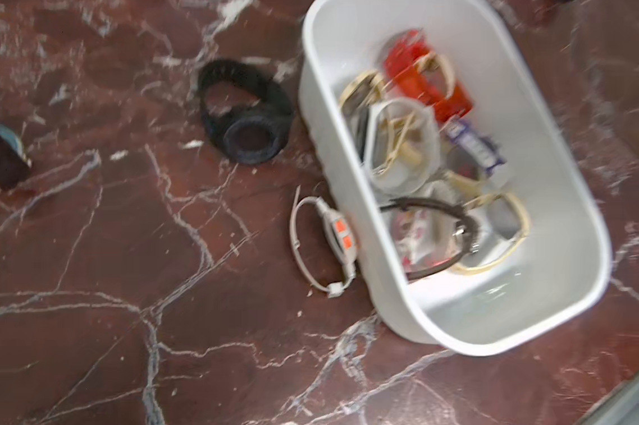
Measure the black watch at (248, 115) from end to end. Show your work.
Actual span ≈ 8.1 cm
Edge pixels: (227, 59), (265, 161)
Span in the image = √((265 − 227)² + (161 − 59)²) = 109 px
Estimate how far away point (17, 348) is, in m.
0.213
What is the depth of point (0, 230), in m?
0.227
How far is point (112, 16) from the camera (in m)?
0.284
